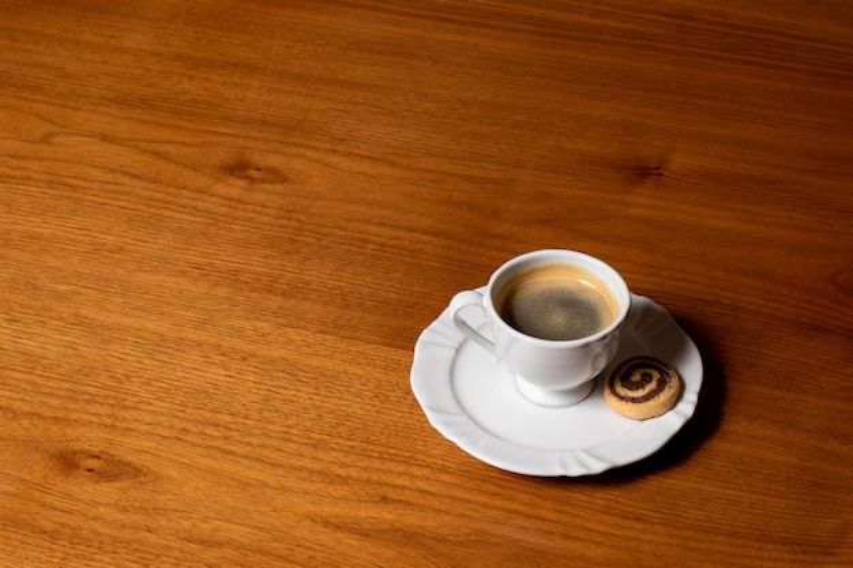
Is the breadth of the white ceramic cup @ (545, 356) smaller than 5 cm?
no
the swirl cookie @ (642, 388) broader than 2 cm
yes
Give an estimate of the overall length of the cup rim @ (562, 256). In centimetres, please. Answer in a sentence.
The actual length of the cup rim @ (562, 256) is close to 6.7 cm.
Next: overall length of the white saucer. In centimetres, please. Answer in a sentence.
Lengthwise, the white saucer comes in at around 12.8 cm.
